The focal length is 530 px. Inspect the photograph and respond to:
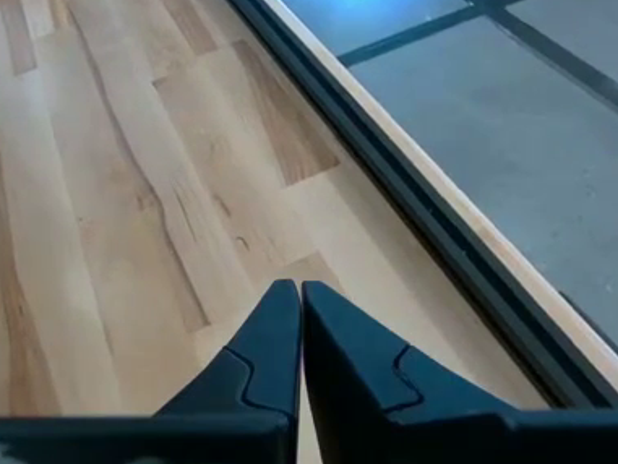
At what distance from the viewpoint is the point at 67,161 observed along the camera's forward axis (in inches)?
15.00

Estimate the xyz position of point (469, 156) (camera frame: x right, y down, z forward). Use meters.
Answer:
(0.447, -0.214, 1.529)

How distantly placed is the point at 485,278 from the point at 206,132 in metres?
0.221

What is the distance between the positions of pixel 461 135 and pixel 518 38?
1.713 ft

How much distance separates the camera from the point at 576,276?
1276 millimetres

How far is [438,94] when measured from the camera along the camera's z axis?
1701 mm

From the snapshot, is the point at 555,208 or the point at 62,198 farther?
the point at 555,208

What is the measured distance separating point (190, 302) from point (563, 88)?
1.670 meters

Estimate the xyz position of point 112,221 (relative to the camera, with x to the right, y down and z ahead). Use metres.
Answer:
(-0.132, -0.007, 0.342)

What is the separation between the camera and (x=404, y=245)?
313 mm

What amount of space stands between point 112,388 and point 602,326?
46.77 inches

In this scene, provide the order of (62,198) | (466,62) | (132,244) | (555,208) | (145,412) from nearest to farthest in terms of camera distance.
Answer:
(145,412) < (132,244) < (62,198) < (555,208) < (466,62)

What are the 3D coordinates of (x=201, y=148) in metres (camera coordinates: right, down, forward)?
(-0.079, -0.061, 0.378)

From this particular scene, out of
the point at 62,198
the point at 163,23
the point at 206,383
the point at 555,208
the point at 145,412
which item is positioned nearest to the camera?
the point at 206,383

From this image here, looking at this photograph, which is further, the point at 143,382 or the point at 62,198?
the point at 62,198

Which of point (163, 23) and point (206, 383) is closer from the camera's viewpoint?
point (206, 383)

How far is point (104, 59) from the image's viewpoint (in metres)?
0.459

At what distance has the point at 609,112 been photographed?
1586mm

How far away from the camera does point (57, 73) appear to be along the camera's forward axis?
0.451 meters

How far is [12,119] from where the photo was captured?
418 millimetres

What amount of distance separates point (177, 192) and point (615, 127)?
1.552 metres

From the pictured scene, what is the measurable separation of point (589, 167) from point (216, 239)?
1408 mm

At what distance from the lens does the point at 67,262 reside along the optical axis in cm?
32.4
